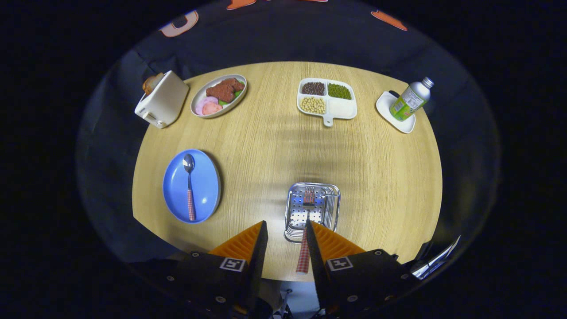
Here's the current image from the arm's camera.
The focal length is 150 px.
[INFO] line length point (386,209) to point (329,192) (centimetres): 15.5
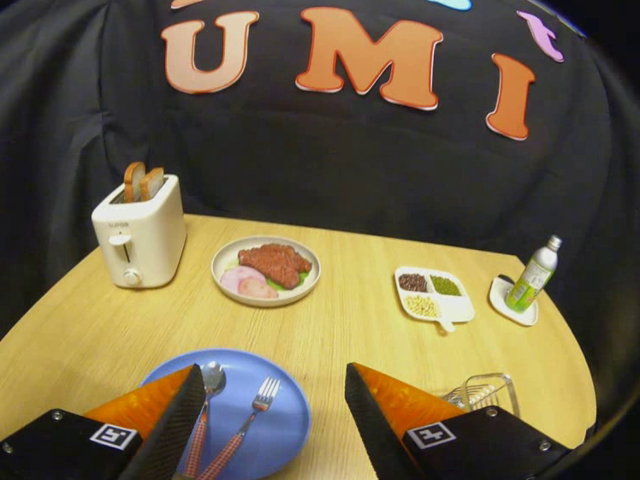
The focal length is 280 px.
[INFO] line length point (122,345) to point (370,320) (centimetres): 39.5
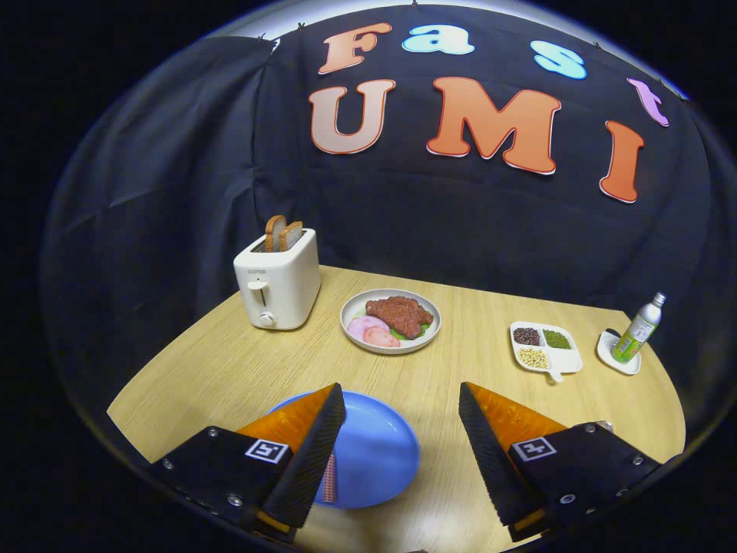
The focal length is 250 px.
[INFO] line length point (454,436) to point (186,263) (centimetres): 101.7
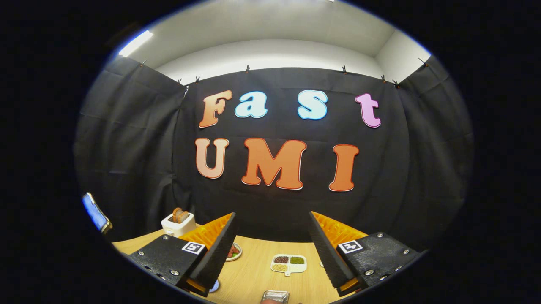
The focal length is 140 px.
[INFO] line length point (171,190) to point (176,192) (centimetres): 5.0
